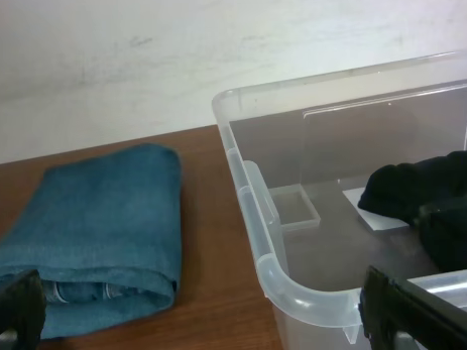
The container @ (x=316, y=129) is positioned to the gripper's right.
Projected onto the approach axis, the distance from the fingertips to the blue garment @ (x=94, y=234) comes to 19 cm.
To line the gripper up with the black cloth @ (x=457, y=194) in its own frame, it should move 23 cm to the right and 8 cm down.
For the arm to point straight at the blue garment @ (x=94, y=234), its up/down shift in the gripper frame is 12 cm down.
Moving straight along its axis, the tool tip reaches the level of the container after 29 cm.
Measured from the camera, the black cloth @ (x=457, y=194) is 29 cm away.
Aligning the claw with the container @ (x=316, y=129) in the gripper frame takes 13 cm to the right and 5 cm down.
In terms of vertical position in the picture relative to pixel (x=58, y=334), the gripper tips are further up.
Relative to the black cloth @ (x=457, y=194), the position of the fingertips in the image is lower.
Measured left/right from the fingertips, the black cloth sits 23 cm to the right.
